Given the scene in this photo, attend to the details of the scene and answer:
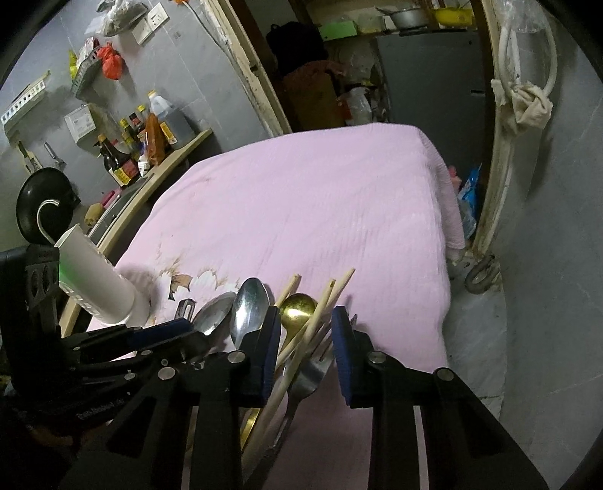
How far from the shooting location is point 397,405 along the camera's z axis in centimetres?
5.5

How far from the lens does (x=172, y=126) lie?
0.600 metres

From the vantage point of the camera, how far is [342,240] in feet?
0.617

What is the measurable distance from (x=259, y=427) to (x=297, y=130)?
33.80 inches

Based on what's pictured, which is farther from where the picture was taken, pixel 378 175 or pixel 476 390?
pixel 476 390

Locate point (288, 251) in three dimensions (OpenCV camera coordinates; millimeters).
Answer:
(-13, -2, 199)

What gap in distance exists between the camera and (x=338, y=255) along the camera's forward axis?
18.0 centimetres

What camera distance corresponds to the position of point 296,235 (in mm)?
208

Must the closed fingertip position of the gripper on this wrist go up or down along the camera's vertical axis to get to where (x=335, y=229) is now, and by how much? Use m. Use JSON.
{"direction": "up", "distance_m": 0.058}

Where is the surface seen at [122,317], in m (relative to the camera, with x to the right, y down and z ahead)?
(-0.197, 0.068, 0.189)

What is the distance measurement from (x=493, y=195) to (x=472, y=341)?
1.735ft

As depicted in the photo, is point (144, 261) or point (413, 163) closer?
point (413, 163)

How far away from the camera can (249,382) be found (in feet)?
0.226

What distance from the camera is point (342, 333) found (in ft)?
0.313

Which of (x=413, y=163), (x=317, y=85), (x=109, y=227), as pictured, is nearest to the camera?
(x=413, y=163)

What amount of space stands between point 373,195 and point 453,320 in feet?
2.557

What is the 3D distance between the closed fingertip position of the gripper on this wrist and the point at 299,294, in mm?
37

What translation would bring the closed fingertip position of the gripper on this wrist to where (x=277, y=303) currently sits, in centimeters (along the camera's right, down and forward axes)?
(-2.0, 0.0, 3.9)

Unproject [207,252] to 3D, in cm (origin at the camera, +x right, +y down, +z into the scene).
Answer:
(-10.5, -0.3, 23.7)

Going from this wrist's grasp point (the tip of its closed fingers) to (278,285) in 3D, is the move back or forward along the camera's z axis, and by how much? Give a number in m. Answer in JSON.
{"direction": "forward", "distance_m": 0.053}

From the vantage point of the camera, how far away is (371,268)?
6.46 inches

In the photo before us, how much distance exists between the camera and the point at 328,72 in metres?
1.189

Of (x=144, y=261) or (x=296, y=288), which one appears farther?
(x=144, y=261)

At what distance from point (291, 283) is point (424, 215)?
12.5 centimetres

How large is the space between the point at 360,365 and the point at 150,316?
0.237 m

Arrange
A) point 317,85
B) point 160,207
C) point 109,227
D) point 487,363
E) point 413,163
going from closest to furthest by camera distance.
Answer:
point 413,163 → point 160,207 → point 109,227 → point 487,363 → point 317,85

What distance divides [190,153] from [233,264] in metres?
0.705
